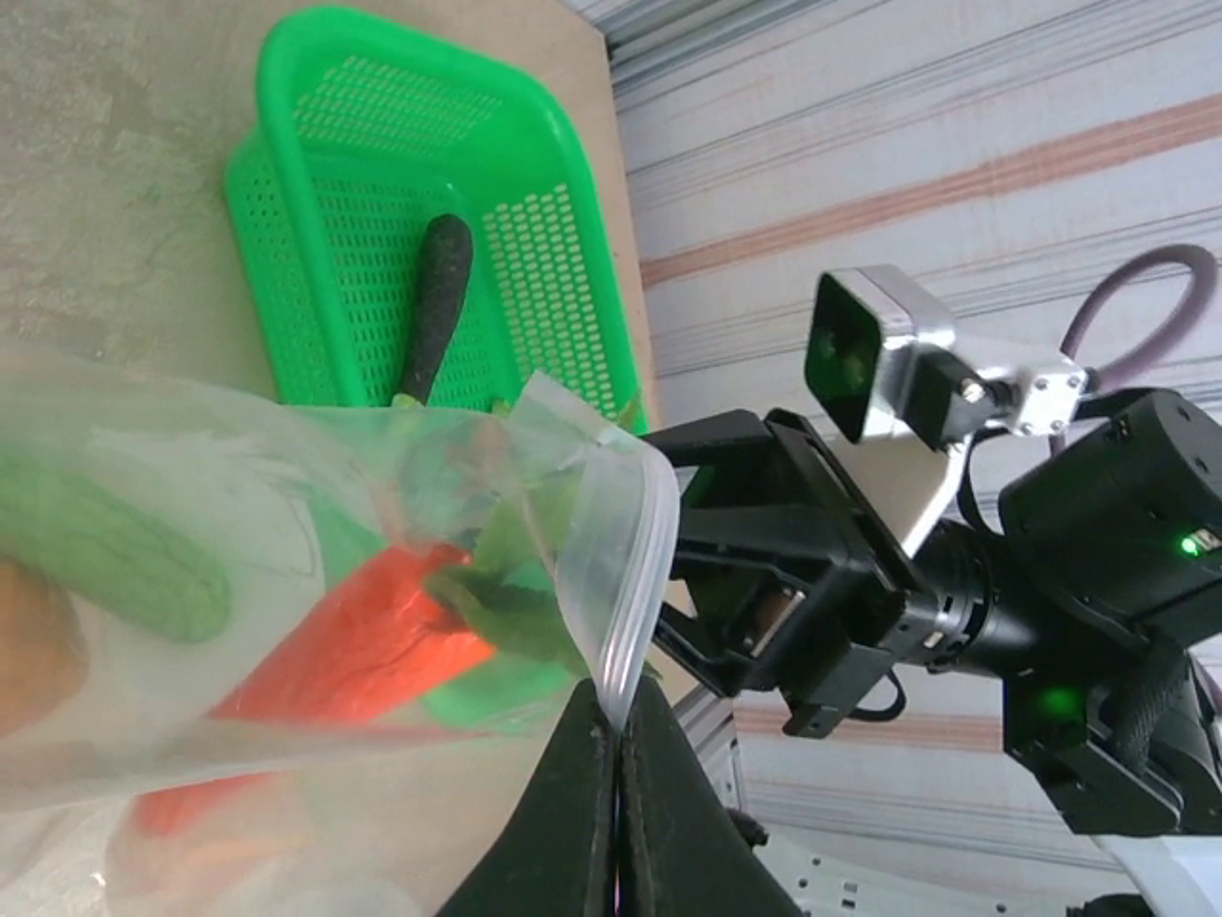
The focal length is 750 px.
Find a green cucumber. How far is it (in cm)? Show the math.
Pixel: (119, 549)
Edge pixels: (79, 593), (127, 503)
Apparent size = sqrt((127 - 79)**2 + (593 - 503)**2) = 102 px
True size ~ 4.0 cm
Depth = focal length * true size / apparent size = 750 * 4.0 / 102 = 29.4 cm
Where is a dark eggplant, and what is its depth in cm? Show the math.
Pixel: (436, 306)
Edge pixels: (413, 305), (460, 313)
Apparent size = sqrt((460 - 413)**2 + (313 - 305)**2) = 48 px
True size ~ 3.1 cm
Depth = focal length * true size / apparent size = 750 * 3.1 / 48 = 48.4 cm
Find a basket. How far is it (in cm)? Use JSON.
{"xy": [344, 134], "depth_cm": 44.3}
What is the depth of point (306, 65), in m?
0.35
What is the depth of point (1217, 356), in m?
0.61
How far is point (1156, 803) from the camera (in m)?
0.25
